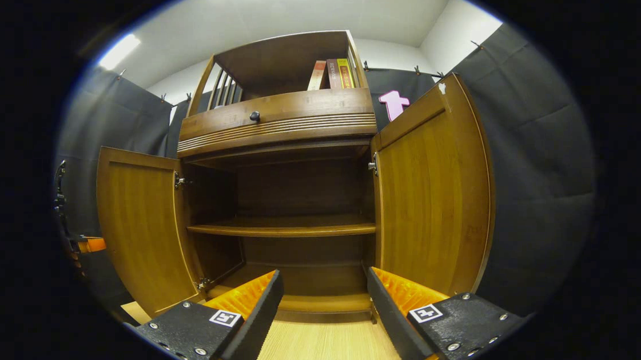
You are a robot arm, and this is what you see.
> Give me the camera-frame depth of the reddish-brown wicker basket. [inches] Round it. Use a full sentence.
I can't see the reddish-brown wicker basket here.
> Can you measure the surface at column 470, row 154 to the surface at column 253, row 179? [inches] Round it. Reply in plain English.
Straight-line distance, the surface at column 470, row 154 to the surface at column 253, row 179: 34 inches.
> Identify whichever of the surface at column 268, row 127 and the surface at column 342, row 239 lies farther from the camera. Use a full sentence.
As for the surface at column 268, row 127 and the surface at column 342, row 239, the farther away is the surface at column 342, row 239.
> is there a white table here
Nope.
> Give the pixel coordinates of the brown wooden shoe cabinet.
column 276, row 122
